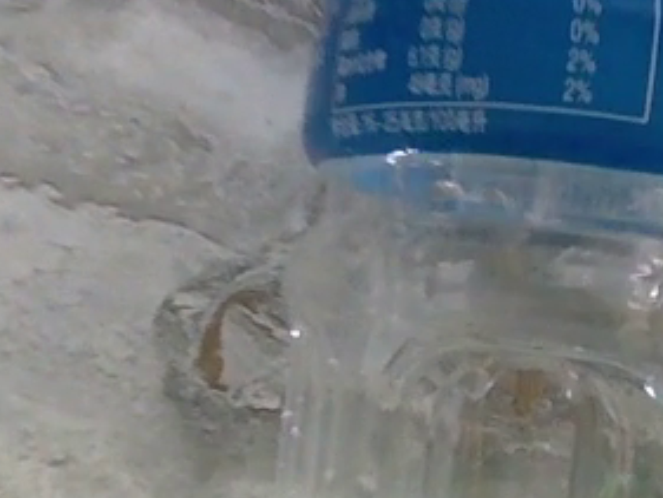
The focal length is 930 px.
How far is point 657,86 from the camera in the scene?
7.3cm

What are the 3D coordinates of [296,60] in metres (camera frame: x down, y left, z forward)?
(-0.026, 0.005, 0.133)

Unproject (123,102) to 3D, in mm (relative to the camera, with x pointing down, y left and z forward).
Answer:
(-20, 27, 131)

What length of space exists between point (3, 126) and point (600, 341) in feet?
0.286

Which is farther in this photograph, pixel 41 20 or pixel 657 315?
pixel 41 20

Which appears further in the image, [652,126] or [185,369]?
[185,369]

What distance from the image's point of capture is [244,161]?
132 millimetres

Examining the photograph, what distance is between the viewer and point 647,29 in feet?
0.240

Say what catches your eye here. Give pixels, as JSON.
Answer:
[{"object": "clear blue-labelled bottle", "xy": [598, 291]}]

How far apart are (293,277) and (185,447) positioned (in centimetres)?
2.8

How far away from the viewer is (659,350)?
79 mm

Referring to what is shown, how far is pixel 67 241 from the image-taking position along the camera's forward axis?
13.1cm

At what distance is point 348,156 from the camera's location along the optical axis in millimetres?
89

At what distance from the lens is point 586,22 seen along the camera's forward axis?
0.074 metres

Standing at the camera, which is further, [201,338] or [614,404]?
[201,338]

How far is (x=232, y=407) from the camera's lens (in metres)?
0.132

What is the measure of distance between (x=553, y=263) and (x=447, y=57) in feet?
0.066
